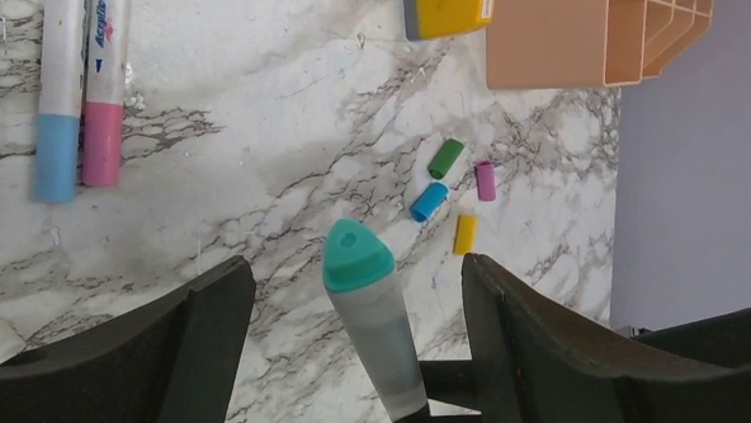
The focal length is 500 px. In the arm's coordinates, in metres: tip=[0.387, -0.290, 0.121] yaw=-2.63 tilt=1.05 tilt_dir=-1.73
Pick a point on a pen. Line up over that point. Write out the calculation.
Pen: at (387, 351)
Spot straight below the gripper: (189, 226)
Gap right in the picture ≈ -0.025 m, after correcting for the viewing angle (in raw pixels, the point is right of the landing spot)
Gap up in the picture ≈ -0.008 m
Picture right, in the arm's axes = (cos(yaw), sin(yaw)) = (cos(-2.63), sin(-2.63)) = (-0.872, -0.490)
Picture up, in the arm's axes = (-sin(yaw), cos(yaw)) = (0.490, -0.872)
Move = gap right · picture right + gap up · picture up = -0.025 · (-0.872, -0.490) + (-0.008) · (0.490, -0.872) = (0.018, 0.019) m
Goal = tip + move = (0.387, -0.290) + (0.018, 0.019) = (0.405, -0.271) m
Distance to move = √(0.018² + 0.019²) = 0.026 m
Lined up before moving (within 0.02 m)? 0.026 ≥ 0.02, so no
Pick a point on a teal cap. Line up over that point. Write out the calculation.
Teal cap: at (358, 257)
Spot straight below the gripper: (189, 226)
Gap right in the picture ≈ -0.045 m, after correcting for the viewing angle (in raw pixels, the point is right of the landing spot)
Gap up in the picture ≈ 0.018 m, after correcting for the viewing angle (in raw pixels, the point is below the landing spot)
Picture right, in the arm's axes = (cos(yaw), sin(yaw)) = (cos(-2.63), sin(-2.63)) = (-0.872, -0.490)
Picture up, in the arm's axes = (-sin(yaw), cos(yaw)) = (0.490, -0.872)
Move = gap right · picture right + gap up · picture up = -0.045 · (-0.872, -0.490) + 0.018 · (0.490, -0.872) = (0.048, 0.006) m
Goal = tip + move = (0.387, -0.290) + (0.048, 0.006) = (0.435, -0.284) m
Distance to move = √(0.048² + 0.006²) = 0.048 m
Lined up before moving (within 0.02 m)? 0.048 ≥ 0.02, so no
